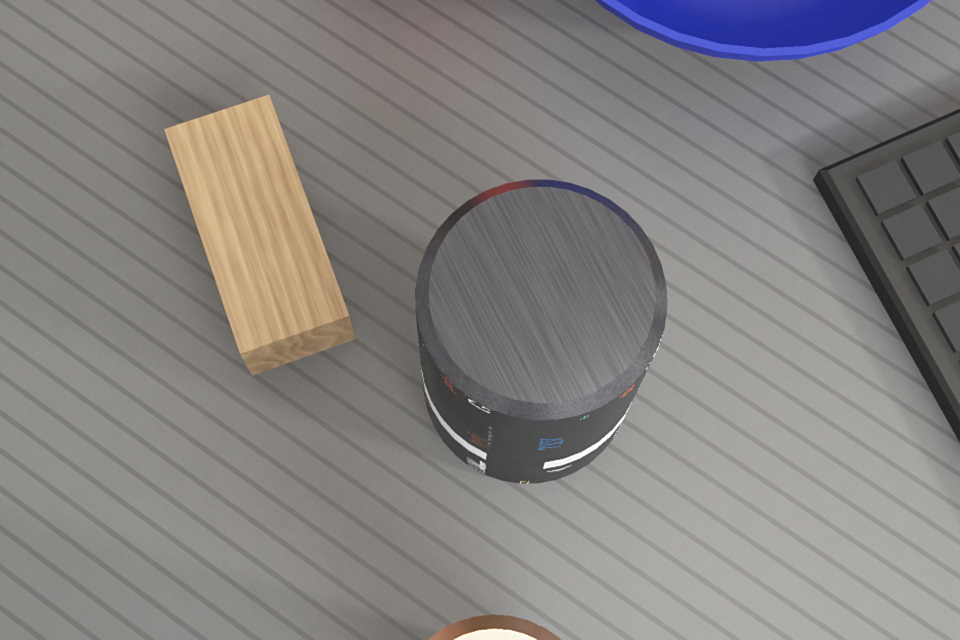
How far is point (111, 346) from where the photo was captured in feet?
1.740

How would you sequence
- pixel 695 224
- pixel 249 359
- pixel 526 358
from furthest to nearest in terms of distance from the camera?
pixel 695 224 → pixel 249 359 → pixel 526 358

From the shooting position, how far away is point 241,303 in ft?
1.654

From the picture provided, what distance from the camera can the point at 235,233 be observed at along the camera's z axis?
512 mm

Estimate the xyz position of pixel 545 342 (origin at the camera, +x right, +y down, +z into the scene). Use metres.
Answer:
(0.019, 0.006, 0.418)

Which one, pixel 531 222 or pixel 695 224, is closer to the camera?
pixel 531 222

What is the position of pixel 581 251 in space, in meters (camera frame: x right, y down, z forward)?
(0.030, -0.020, 0.426)

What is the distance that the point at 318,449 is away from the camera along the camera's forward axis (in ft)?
1.707

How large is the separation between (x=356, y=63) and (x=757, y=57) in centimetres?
15.5

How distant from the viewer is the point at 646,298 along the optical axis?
1.386ft

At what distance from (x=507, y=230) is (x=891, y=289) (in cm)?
17.2

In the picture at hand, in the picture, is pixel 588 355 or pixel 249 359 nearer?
pixel 588 355

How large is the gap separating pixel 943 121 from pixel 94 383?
32.8cm

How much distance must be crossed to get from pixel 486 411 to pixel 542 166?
15.8 centimetres

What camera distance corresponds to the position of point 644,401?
1.729ft

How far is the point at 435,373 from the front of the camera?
1.419 ft

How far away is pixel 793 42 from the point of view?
21.37 inches
